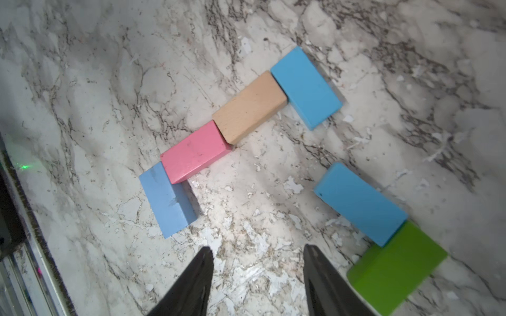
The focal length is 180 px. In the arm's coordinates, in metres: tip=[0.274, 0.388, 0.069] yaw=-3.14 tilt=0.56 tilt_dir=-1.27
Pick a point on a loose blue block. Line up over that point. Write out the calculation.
Loose blue block: pixel (358, 203)
Where the gripper would land: (267, 223)
Offset right in the picture ≈ 0.068 m
Offset up in the picture ≈ 0.022 m
Picture right, in the arm's axes = (cos(yaw), sin(yaw)) = (cos(-3.14), sin(-3.14)) = (-1.000, -0.002)
Picture up, in the arm's axes = (-sin(yaw), cos(yaw)) = (0.002, -1.000)
Move = offset right × picture right + offset up × picture up = 0.068 × (-1.000, -0.002) + 0.022 × (0.002, -1.000) = (-0.068, -0.022) m
New position = tip + move = (0.274, 0.388) + (-0.068, -0.022) = (0.206, 0.366) m
Length of the move = √((-0.068)² + (-0.022)²) = 0.071 m
Lined up before the move (within 0.02 m)? 0.071 ≥ 0.02, so no
